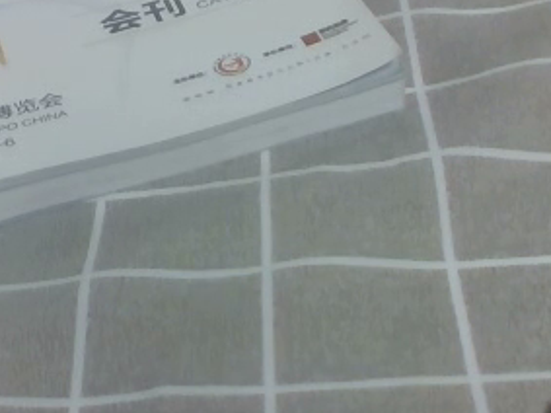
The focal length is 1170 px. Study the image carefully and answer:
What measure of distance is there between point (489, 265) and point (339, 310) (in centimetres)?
4.0

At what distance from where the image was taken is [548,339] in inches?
11.07

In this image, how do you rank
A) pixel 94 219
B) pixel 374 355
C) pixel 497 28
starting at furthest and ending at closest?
pixel 497 28, pixel 94 219, pixel 374 355

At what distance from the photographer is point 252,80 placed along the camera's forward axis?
347mm

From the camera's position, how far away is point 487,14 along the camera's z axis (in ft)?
1.250

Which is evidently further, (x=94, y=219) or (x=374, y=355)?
(x=94, y=219)

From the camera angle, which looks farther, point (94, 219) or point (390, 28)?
point (390, 28)

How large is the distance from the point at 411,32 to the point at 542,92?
49 mm

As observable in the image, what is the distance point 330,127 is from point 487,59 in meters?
0.055

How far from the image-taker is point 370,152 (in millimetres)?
339

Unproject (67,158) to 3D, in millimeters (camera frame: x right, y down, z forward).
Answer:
(-59, -14, 331)

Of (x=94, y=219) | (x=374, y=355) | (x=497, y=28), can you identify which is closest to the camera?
(x=374, y=355)

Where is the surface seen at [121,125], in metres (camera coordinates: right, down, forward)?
(-0.044, -0.023, 0.338)

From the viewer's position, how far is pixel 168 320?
0.976 feet

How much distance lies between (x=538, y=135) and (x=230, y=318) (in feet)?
0.344

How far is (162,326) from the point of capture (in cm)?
29.6

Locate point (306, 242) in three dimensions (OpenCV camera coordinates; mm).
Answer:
(8, 10, 314)

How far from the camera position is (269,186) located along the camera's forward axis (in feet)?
1.090

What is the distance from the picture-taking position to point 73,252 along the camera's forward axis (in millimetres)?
319

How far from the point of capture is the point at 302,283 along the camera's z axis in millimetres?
303

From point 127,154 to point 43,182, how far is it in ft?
0.082

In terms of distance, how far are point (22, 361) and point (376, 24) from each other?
150mm
